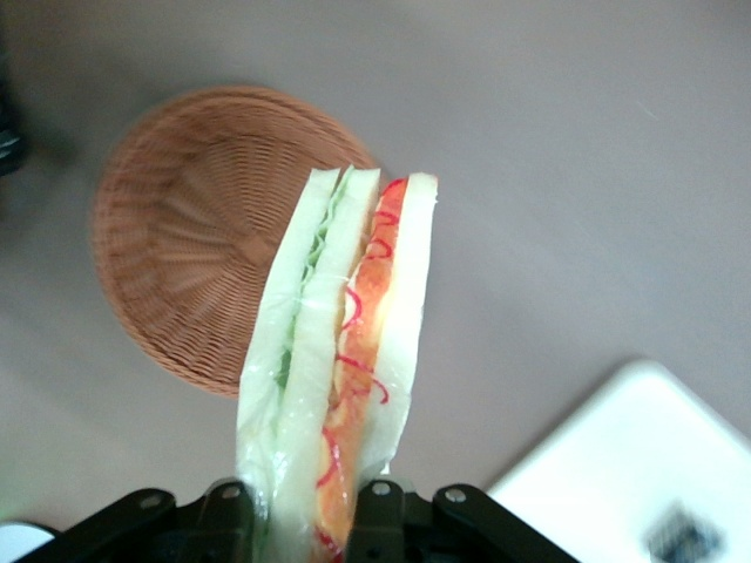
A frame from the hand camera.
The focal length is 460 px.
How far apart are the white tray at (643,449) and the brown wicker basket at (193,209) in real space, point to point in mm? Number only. 541
